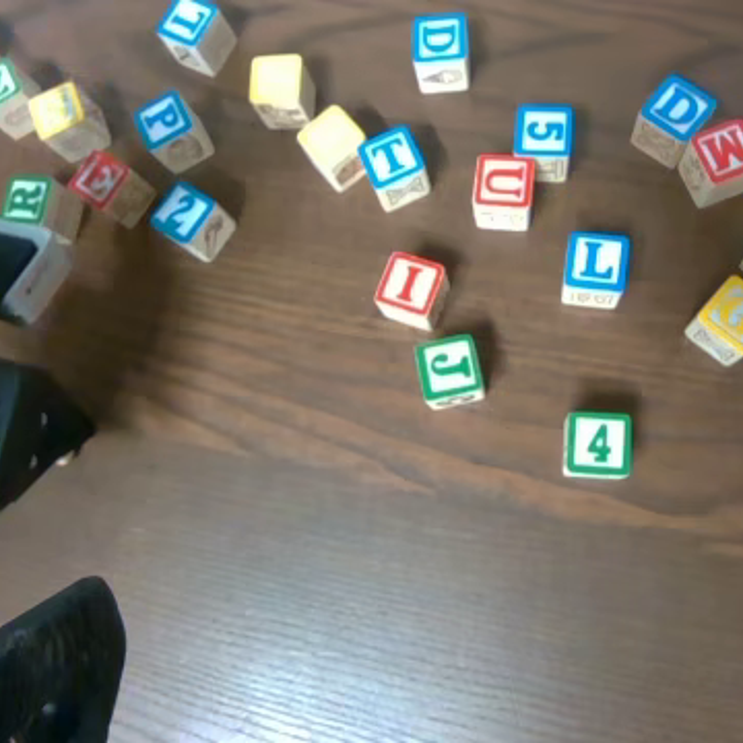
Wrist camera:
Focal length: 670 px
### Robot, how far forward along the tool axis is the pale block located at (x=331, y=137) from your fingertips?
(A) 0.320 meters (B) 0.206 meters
A

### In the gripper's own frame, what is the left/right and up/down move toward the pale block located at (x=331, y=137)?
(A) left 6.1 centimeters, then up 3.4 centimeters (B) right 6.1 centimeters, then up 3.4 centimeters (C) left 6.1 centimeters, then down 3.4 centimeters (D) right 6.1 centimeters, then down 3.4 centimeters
A

